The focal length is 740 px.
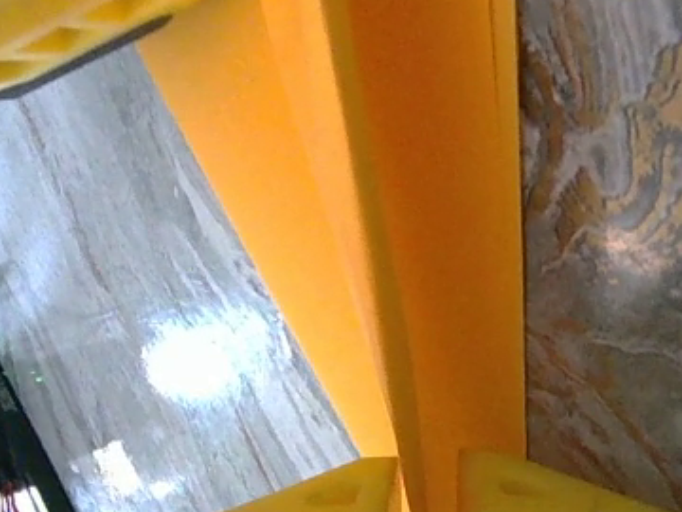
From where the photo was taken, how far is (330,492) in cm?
8.2

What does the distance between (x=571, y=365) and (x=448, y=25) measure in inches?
1.65

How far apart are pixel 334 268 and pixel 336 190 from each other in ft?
0.066

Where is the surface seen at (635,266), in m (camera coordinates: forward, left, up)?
(0.074, -0.031, -0.001)

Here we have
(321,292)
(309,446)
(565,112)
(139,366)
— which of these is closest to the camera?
(565,112)

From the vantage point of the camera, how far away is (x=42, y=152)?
0.822 ft

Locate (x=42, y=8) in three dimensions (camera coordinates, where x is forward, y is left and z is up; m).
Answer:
(0.088, 0.034, 0.029)

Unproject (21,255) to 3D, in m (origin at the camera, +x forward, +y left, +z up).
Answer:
(0.314, 0.128, 0.001)

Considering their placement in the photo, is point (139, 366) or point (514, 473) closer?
point (514, 473)

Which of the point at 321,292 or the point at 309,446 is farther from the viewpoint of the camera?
the point at 309,446

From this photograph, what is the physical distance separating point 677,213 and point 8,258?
12.78 inches

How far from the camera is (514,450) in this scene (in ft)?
0.307

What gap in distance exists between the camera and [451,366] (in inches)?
3.69

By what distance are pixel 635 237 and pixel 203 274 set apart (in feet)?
0.369

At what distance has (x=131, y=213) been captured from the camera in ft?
0.644

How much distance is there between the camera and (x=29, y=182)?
0.275 metres

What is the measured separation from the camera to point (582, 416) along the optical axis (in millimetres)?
86

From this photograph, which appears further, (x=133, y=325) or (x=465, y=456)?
(x=133, y=325)

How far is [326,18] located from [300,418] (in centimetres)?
8.9

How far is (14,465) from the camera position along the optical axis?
1.354 feet

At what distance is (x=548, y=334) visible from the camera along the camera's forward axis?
0.286 feet

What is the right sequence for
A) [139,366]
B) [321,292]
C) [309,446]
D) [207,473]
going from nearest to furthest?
[321,292]
[309,446]
[207,473]
[139,366]

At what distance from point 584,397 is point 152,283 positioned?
135 mm
